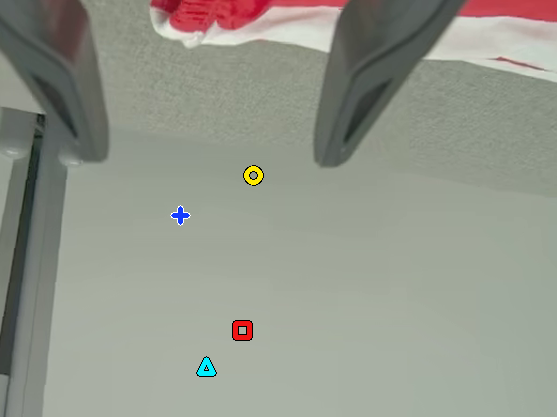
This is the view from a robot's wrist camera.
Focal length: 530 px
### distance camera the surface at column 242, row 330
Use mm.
613 mm

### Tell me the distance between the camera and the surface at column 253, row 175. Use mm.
719 mm

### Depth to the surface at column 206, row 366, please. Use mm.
573 mm

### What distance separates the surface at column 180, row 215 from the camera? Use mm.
637 mm

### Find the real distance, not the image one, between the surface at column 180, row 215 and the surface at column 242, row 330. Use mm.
155 mm

